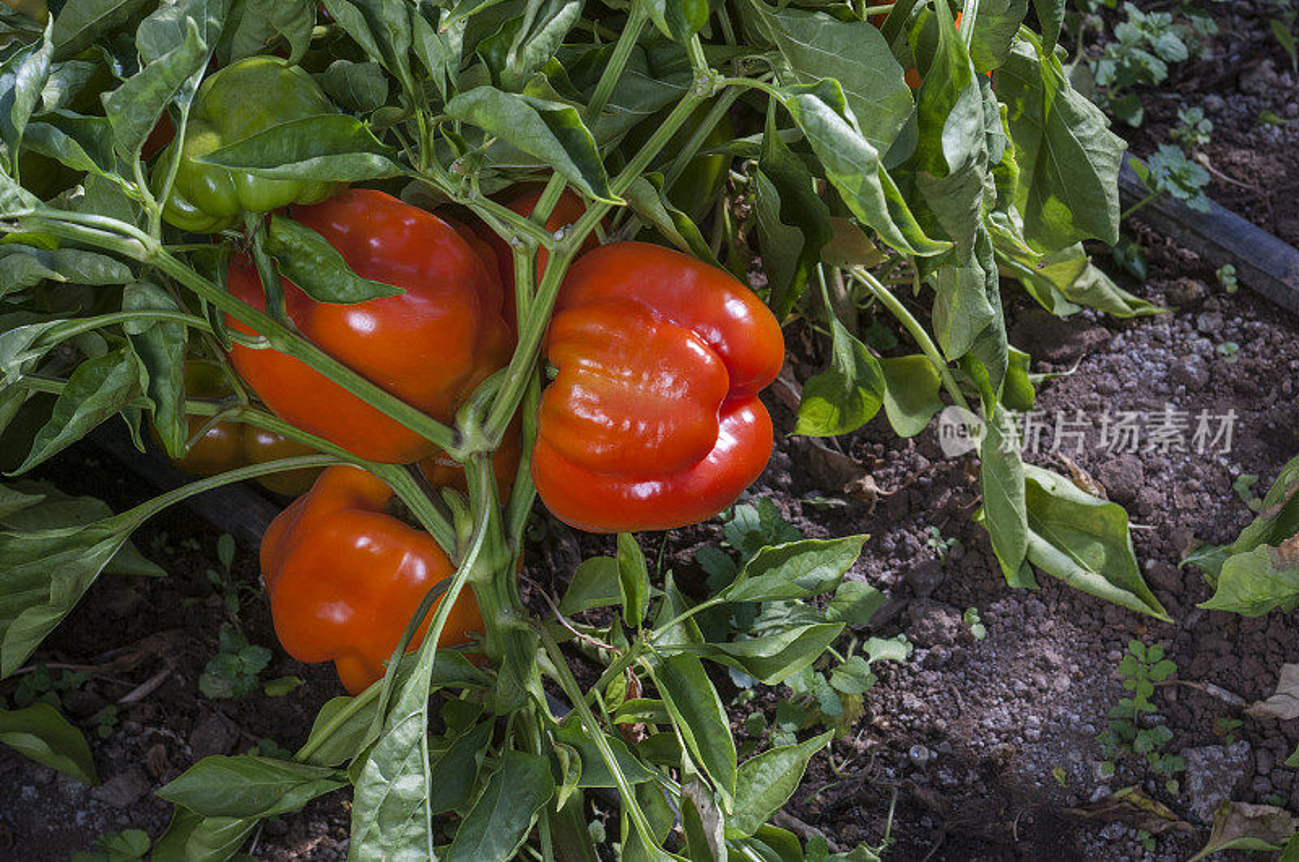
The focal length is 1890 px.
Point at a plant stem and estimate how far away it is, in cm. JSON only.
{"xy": [249, 318], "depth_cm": 58.9}
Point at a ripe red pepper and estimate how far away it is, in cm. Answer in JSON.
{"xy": [653, 392], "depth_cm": 63.2}
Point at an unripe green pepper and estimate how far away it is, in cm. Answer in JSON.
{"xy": [231, 124], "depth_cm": 59.8}
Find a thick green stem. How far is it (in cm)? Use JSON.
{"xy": [567, 255], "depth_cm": 60.0}
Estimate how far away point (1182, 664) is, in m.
0.82
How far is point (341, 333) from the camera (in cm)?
62.7
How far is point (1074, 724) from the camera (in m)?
0.80
